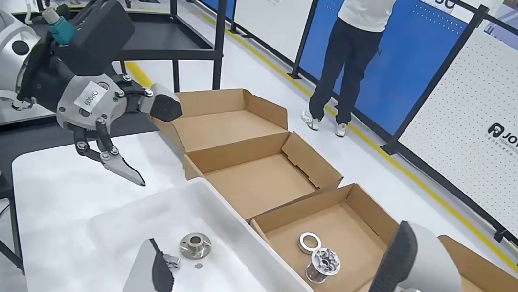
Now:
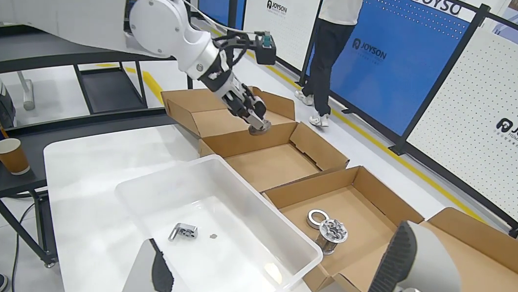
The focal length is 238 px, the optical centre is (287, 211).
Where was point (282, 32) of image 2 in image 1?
[275, 20]
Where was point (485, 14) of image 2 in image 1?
[483, 16]
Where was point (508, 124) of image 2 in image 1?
[500, 129]
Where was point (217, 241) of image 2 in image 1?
[203, 271]
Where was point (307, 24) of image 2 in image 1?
[302, 11]
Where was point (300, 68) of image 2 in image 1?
[293, 60]
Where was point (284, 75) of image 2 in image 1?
[276, 65]
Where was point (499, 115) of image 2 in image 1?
[491, 119]
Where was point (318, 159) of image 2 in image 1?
[310, 173]
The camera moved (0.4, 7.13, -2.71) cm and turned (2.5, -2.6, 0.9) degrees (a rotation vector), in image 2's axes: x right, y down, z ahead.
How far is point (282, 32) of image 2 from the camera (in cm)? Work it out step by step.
Same point in image 1: (275, 20)
Lens distortion: too large to triangulate
Estimated depth ≈ 266.8 cm
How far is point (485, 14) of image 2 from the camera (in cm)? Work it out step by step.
Same point in image 1: (483, 16)
Lens distortion: too large to triangulate
Estimated depth ≈ 135.4 cm
